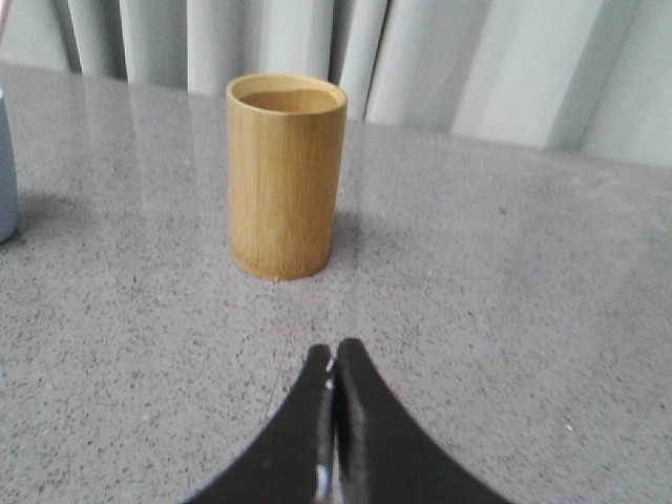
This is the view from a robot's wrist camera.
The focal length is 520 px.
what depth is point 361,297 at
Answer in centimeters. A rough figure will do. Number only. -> 38
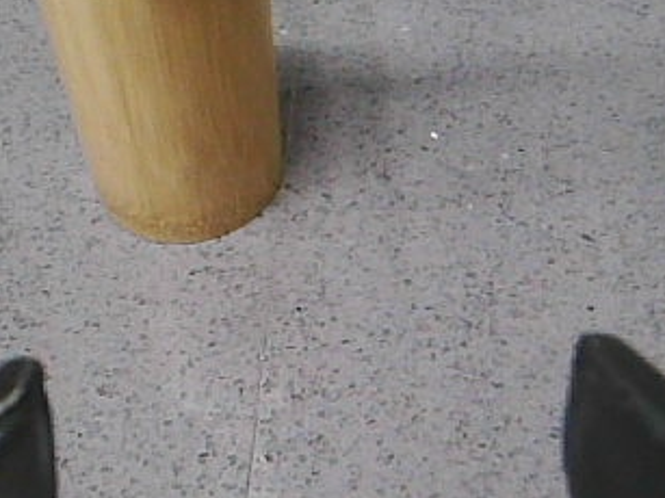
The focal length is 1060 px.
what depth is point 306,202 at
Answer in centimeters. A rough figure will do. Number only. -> 44
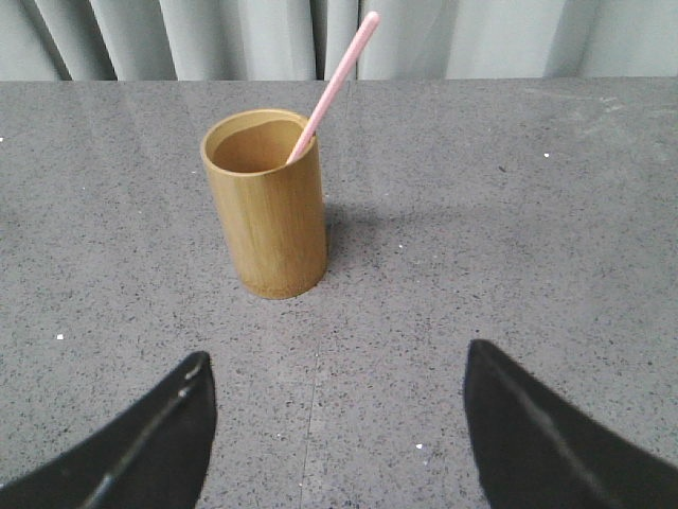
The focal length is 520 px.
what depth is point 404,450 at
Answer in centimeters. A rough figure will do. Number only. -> 34
